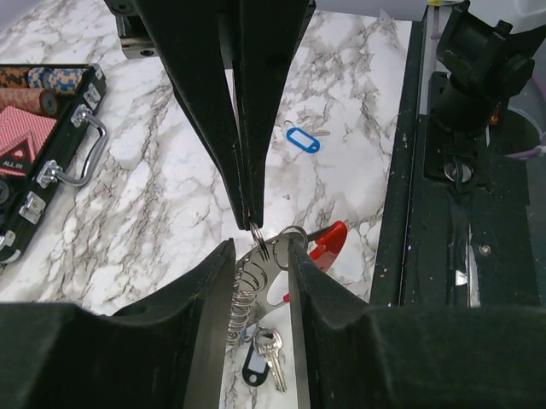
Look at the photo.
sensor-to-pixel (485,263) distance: 332 mm
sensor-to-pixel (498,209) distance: 365 mm
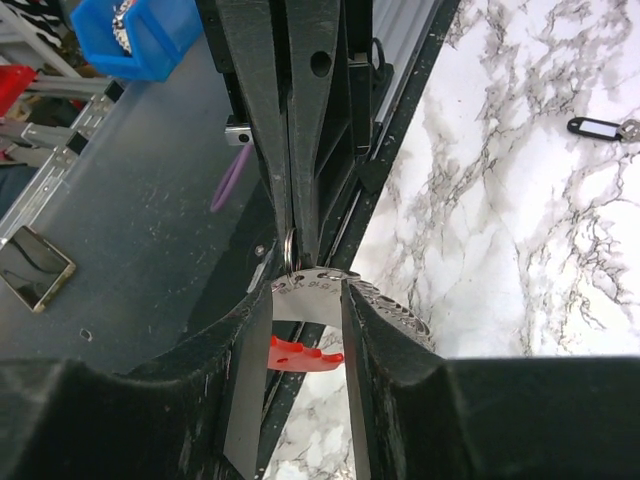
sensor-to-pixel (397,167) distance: 433 mm
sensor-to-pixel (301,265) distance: 158 mm
